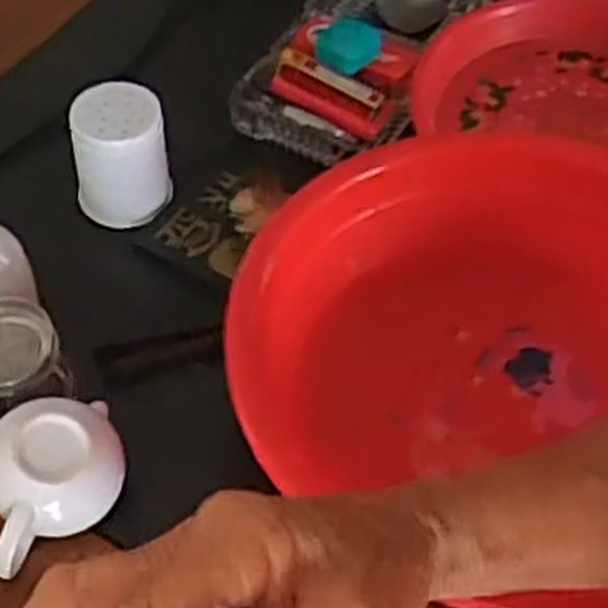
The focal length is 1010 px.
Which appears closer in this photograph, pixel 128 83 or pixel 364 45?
pixel 128 83

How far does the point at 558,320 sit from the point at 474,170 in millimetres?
108

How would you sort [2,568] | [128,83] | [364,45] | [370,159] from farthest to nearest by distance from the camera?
[364,45], [128,83], [370,159], [2,568]

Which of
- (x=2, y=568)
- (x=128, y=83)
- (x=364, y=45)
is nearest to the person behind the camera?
(x=2, y=568)

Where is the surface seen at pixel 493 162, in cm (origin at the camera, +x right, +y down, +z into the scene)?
(11.4, -8.5, 63.6)

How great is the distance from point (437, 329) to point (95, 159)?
0.249 m

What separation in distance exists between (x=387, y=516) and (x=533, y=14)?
1.997 feet

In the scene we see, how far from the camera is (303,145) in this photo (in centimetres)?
74.9

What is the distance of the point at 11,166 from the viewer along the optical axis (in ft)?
2.381

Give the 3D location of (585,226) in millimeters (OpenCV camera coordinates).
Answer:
(172, -47, 648)

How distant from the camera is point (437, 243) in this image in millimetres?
642

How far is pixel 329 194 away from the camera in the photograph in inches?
24.31

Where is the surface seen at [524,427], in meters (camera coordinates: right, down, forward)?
(0.130, 0.074, 0.616)

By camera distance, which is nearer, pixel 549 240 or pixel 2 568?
pixel 2 568

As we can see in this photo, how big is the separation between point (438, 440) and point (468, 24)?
14.13 inches

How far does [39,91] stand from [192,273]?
0.208m

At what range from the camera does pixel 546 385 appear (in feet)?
2.069

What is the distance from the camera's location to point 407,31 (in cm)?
83.4

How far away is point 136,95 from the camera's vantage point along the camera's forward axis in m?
0.686

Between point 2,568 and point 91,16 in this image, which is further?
point 91,16

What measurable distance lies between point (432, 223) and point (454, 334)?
2.79 inches

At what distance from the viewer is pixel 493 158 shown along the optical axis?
63.5cm

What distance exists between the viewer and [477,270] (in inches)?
25.50
